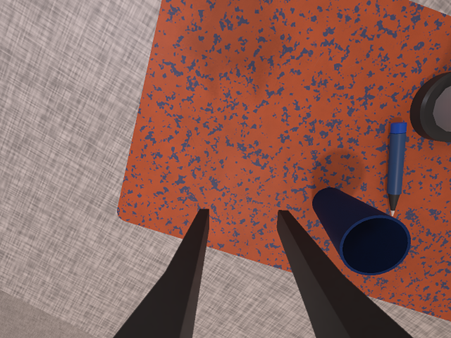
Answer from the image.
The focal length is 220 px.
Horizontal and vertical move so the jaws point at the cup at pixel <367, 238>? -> 6.5 inches to the right / 3.5 inches down
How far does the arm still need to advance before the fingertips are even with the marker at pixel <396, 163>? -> 6.7 inches
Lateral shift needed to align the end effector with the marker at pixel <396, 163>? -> 8.7 inches to the right
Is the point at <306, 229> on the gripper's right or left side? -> right
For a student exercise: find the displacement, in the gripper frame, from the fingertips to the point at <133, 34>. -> 5.3 inches to the left / 6.4 inches up / 7.7 inches forward
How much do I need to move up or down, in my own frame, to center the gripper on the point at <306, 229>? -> 4.7 inches down
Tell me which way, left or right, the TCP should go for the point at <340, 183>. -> right
